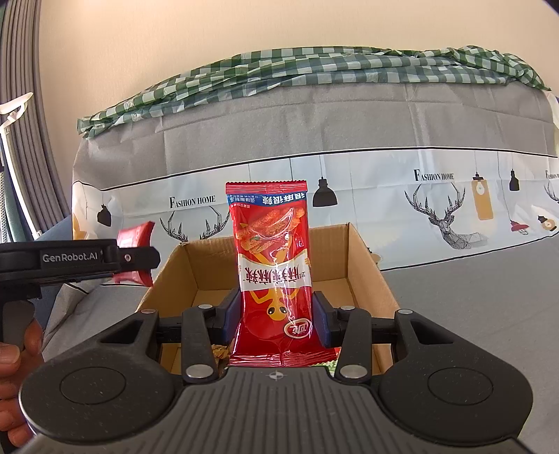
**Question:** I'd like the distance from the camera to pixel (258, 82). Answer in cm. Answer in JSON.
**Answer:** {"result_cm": 54.8}

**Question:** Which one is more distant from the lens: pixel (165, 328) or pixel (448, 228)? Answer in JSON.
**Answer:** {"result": "pixel (448, 228)"}

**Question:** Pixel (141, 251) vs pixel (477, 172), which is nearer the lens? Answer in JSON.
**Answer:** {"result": "pixel (141, 251)"}

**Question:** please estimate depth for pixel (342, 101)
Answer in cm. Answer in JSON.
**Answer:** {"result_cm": 55.4}

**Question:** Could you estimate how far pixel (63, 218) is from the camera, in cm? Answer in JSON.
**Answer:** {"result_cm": 87.2}

